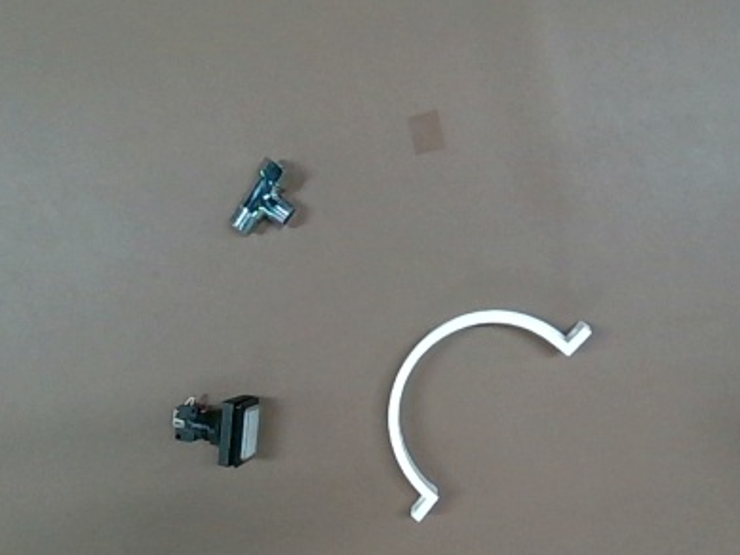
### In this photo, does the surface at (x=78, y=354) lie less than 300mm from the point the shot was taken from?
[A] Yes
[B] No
[B]

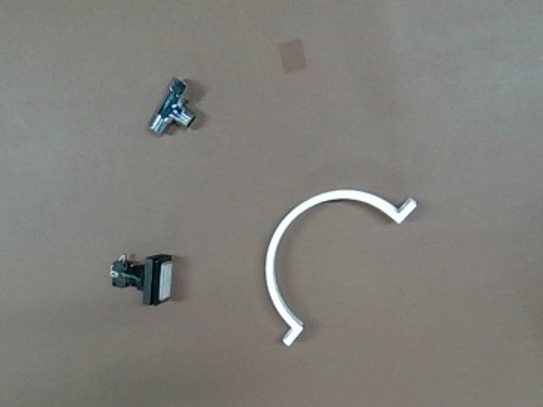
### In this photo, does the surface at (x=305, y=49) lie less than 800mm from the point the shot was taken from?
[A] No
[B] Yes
[B]

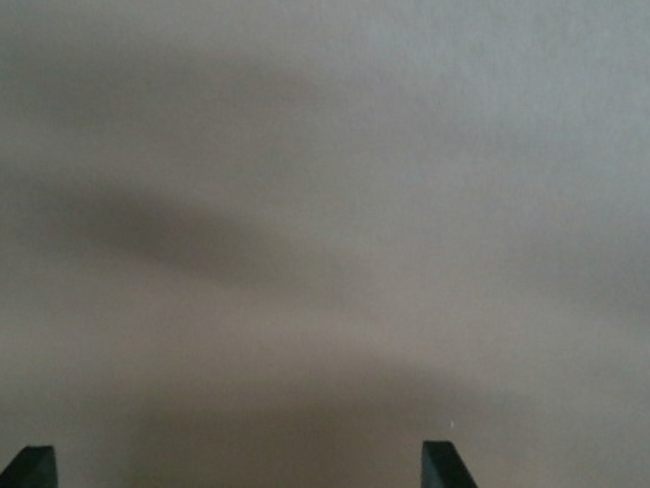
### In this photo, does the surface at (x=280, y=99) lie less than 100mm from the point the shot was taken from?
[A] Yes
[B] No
[B]

